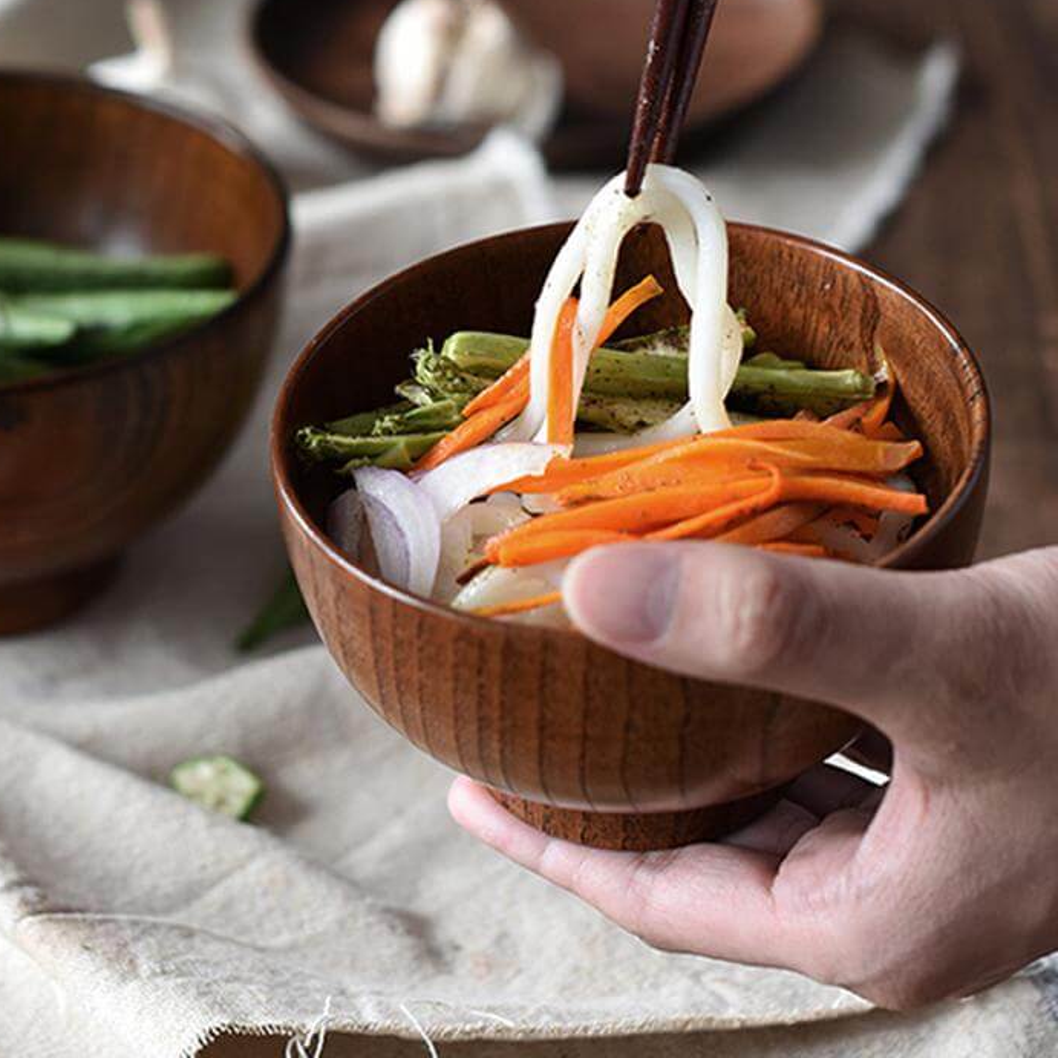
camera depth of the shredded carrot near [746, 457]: 44.1cm.
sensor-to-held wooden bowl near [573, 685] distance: 41.7cm.
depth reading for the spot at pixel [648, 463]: 44.2cm.
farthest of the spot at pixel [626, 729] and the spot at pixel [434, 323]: The spot at pixel [434, 323].
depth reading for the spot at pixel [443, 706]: 43.0cm.
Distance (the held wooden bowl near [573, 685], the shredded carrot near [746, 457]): 4.9cm.
